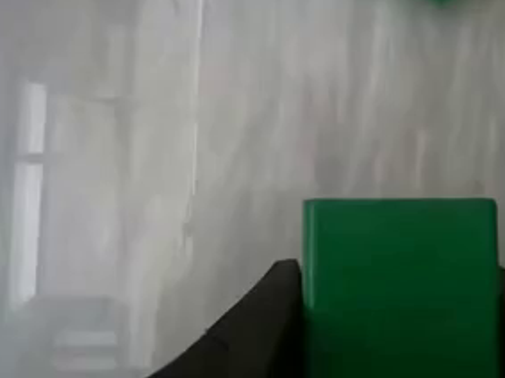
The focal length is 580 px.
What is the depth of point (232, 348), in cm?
7.2
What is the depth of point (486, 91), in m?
0.125
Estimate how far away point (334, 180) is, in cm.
12.0
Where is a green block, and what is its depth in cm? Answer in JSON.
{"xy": [398, 270], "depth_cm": 8.4}
